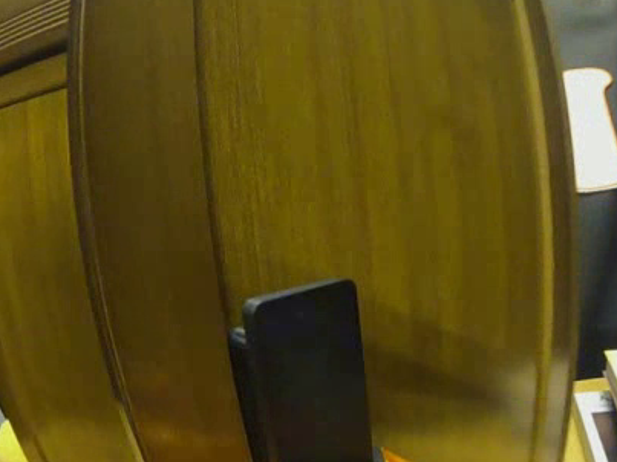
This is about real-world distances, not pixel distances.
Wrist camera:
The estimated distance from point 251,191 to point 97,251 is 5.3 cm.
Measured in 3D, the distance from point 271,389 to point 95,202 is 7.0 cm.
The estimated depth of point 607,153 from the camera is 92.2 cm.
The picture puts point 251,191 at a depth of 15.2 cm.
